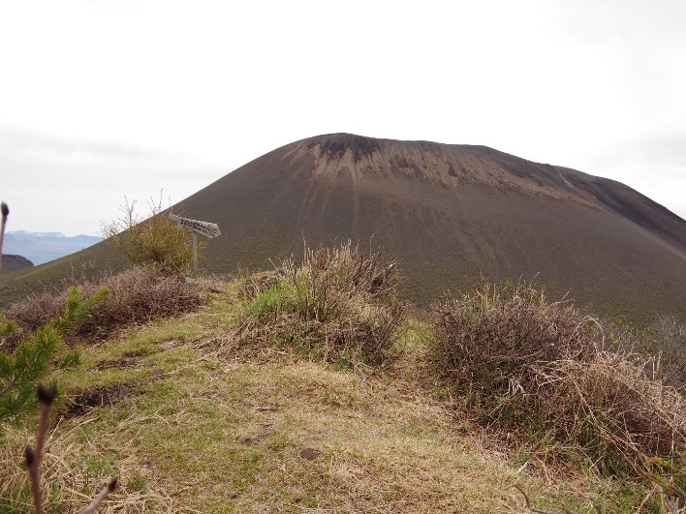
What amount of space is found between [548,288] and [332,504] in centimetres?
4983

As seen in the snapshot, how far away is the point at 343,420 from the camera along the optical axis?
427 centimetres

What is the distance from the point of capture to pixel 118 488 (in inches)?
119

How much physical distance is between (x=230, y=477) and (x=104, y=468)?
0.83m

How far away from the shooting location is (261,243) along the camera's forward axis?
183ft

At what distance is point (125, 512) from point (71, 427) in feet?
4.81

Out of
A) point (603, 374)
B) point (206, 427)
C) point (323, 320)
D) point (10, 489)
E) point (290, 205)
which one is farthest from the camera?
point (290, 205)

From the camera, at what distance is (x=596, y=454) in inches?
173

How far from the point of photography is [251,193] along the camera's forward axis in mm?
71372

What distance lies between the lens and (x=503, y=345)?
5.53 meters

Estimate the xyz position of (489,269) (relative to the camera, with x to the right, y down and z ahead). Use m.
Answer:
(17.62, 1.50, 55.45)

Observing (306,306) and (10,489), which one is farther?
(306,306)

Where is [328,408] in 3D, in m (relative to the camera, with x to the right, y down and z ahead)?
(-0.13, 1.47, 4.50)

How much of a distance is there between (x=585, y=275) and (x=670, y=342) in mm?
33690

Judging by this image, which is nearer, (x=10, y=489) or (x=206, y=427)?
(x=10, y=489)

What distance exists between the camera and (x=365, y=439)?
381 cm

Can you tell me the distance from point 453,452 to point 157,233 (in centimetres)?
1179

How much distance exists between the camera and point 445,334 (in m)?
6.13

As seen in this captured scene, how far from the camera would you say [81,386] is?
4.63 meters

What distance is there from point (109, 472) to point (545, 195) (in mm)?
80923

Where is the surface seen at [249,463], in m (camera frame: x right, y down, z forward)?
(-0.68, 1.51, 3.43)

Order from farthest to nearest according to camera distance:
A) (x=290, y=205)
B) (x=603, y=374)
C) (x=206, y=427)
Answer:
(x=290, y=205), (x=603, y=374), (x=206, y=427)

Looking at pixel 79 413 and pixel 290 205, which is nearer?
pixel 79 413
